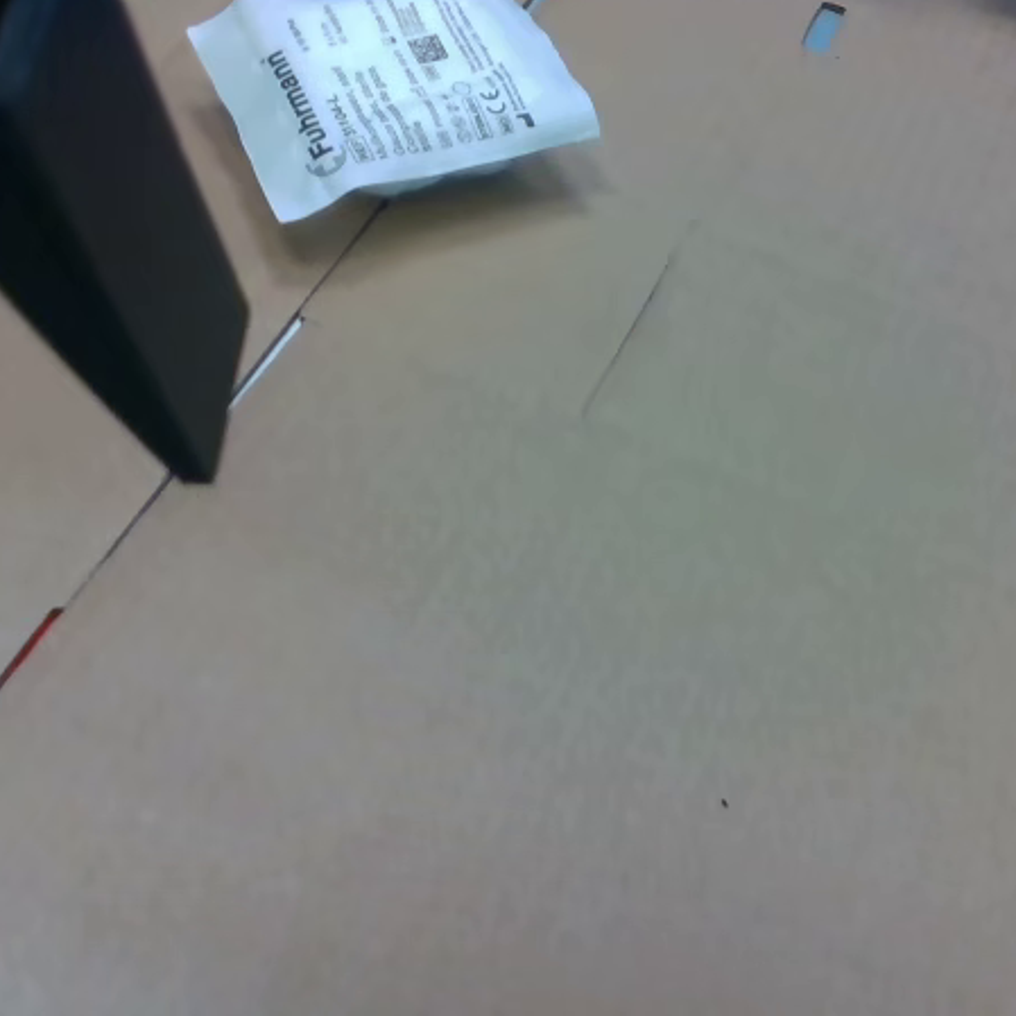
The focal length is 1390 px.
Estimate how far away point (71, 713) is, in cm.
26.6
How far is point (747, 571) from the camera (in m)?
0.312
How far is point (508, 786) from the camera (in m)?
0.271
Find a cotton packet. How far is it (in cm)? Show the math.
Position in the image: (390, 78)
Opposite edges: (230, 117), (543, 34)
Size in the image = √((543 − 230)² + (117 − 34)²) = 324 px
Actual size ≈ 8.3 cm
Distance = focal length × actual size / size in the image = 1390 × 8.3 / 324 = 35.6 cm
